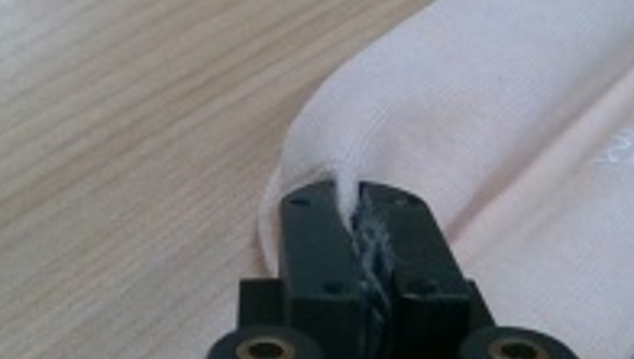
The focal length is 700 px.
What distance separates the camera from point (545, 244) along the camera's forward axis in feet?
0.36

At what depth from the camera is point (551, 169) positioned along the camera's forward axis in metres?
0.12

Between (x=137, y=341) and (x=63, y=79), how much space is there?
6.2 cm

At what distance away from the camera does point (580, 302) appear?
104mm

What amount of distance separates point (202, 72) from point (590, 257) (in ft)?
0.29

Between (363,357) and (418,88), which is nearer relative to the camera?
(363,357)

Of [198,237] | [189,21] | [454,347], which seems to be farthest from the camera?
[189,21]

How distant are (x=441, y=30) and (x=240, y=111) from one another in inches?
1.73

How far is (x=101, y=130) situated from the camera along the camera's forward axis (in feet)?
0.46

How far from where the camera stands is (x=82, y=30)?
0.514 feet

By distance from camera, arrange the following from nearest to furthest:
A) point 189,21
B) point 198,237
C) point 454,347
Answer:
point 454,347 → point 198,237 → point 189,21

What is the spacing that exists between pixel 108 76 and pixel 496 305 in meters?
0.09

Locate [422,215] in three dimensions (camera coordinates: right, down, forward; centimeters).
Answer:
(1.4, 0.5, 9.5)

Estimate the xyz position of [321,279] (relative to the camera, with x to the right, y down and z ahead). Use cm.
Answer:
(0.1, 1.2, 8.2)

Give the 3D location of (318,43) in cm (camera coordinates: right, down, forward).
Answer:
(0.0, -3.1, 16.4)

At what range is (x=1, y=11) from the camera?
6.17 inches

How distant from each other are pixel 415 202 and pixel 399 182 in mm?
11

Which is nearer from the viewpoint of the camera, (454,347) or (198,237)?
(454,347)

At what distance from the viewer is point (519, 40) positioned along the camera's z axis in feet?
0.44

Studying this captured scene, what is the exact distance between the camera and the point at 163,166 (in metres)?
0.14

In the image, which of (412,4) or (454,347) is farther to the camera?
(412,4)

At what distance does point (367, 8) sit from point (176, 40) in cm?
4.7

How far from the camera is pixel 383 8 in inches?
6.85
